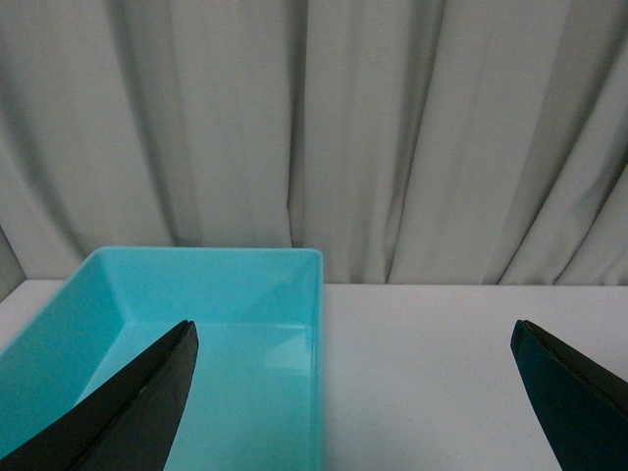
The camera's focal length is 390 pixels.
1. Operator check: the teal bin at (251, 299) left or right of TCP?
left
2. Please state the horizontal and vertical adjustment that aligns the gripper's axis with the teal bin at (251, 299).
left 0.079 meters and down 0.210 meters
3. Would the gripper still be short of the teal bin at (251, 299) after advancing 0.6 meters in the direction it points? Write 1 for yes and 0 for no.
0
